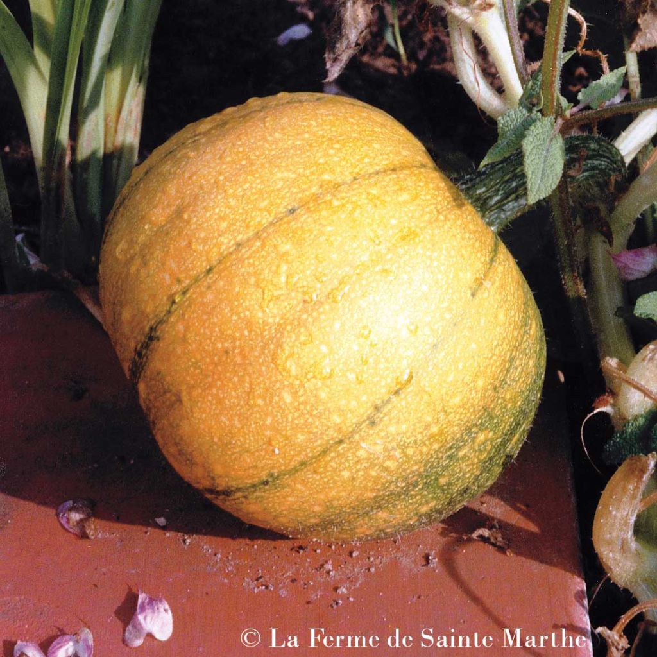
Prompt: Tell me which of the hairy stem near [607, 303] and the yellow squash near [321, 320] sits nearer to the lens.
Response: The yellow squash.

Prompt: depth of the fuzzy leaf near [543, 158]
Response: 24.1 cm.

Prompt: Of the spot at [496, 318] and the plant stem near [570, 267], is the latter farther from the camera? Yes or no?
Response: Yes.

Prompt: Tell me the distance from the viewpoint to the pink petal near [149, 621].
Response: 25.5 cm.

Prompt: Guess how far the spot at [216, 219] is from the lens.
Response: 24.1 cm.

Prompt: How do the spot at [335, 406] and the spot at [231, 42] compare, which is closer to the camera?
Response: The spot at [335, 406].

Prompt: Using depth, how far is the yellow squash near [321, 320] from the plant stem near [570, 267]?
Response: 8.1 cm.

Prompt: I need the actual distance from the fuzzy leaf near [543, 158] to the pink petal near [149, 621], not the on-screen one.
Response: 13.4 cm.

